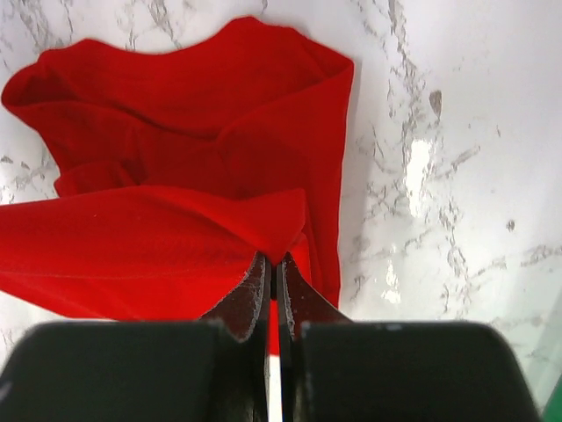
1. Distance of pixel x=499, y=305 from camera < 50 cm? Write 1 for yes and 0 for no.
1
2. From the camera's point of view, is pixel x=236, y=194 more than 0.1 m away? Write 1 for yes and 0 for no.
1
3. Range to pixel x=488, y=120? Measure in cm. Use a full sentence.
In this image, the depth of pixel x=488, y=120 is roughly 20.3 cm.
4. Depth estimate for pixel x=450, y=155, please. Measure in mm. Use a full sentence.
Relative to the camera, pixel x=450, y=155 sits at a depth of 215 mm.
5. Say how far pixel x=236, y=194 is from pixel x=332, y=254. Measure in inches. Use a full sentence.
A straight line from pixel x=236, y=194 to pixel x=332, y=254 would be 3.2 in long.
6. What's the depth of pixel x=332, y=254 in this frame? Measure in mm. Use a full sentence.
The range from the camera to pixel x=332, y=254 is 246 mm.
